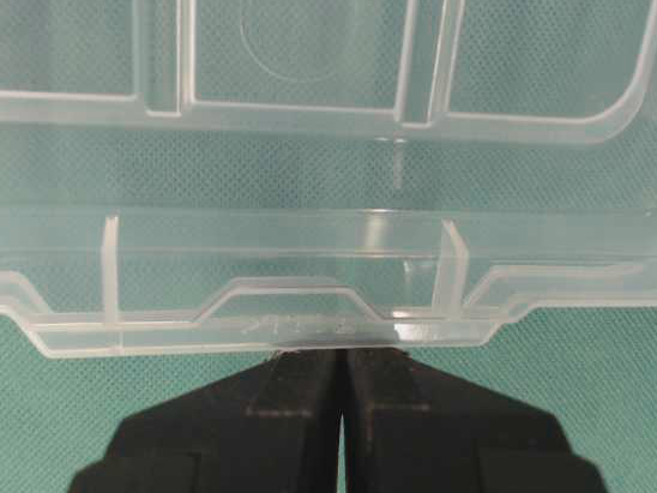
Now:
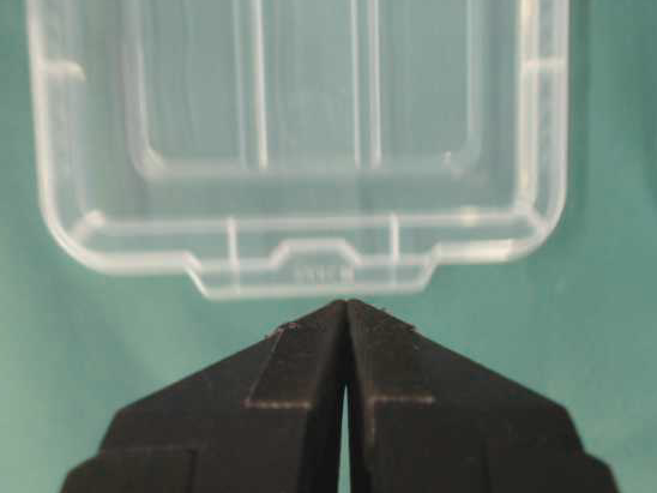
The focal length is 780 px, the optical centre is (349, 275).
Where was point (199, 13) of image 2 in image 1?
out of view
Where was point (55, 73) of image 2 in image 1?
out of view
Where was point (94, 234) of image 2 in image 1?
out of view
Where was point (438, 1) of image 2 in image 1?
out of view
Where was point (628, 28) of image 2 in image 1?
out of view
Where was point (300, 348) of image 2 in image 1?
on the gripper
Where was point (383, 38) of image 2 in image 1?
out of view
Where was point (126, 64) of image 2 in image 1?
out of view
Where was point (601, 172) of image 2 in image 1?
out of view
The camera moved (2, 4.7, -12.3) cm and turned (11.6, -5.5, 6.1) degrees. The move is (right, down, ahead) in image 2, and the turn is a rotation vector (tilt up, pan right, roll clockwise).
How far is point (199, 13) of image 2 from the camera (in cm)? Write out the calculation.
Match in image 1: out of view, so can't triangulate
Estimated depth ≈ 29.3 cm
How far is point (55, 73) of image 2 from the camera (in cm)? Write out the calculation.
Match in image 1: out of view, so can't triangulate
Estimated depth ≈ 29.4 cm
